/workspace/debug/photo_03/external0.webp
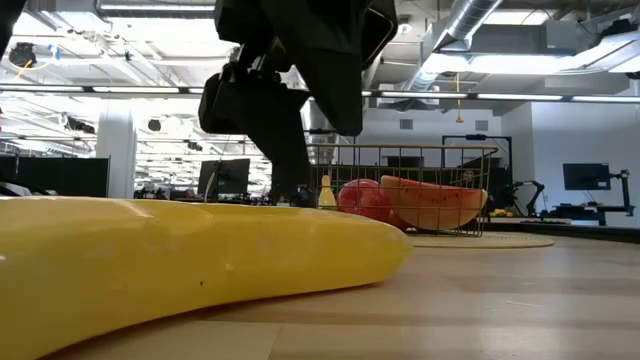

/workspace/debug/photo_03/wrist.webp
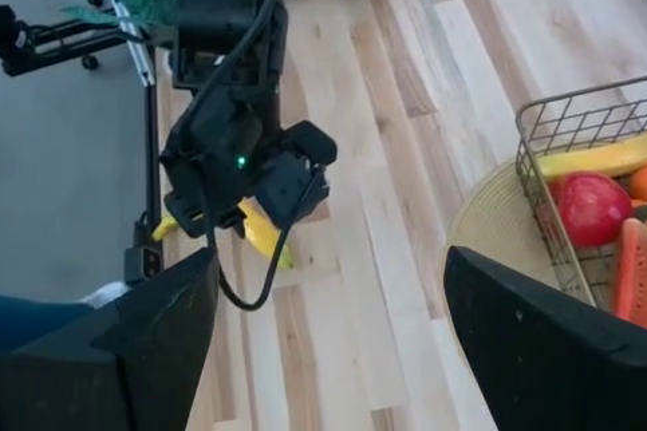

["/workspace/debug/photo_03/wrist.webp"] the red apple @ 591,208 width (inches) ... 2.7
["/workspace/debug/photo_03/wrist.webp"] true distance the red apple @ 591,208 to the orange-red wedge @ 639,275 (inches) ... 2.9
